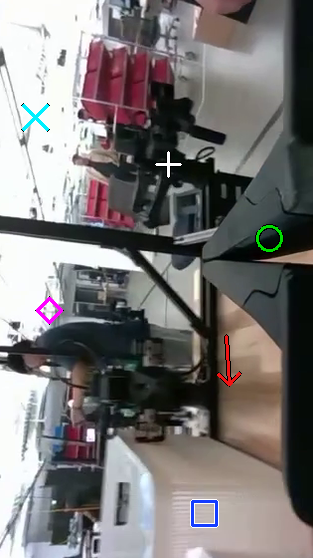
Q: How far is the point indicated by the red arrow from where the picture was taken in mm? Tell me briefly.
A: 677 millimetres, roughly.
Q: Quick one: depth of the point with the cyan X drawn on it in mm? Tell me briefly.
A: Depth: 4860 millimetres.
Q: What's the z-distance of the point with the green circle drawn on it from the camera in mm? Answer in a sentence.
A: The point with the green circle drawn on it sits about 75 millimetres away.
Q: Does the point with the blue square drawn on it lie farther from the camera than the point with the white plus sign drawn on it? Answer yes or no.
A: No
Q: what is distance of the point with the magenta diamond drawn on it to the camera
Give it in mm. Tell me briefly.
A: Around 4997 millimetres.
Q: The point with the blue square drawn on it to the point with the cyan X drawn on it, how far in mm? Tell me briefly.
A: Best guess: 5555 millimetres.
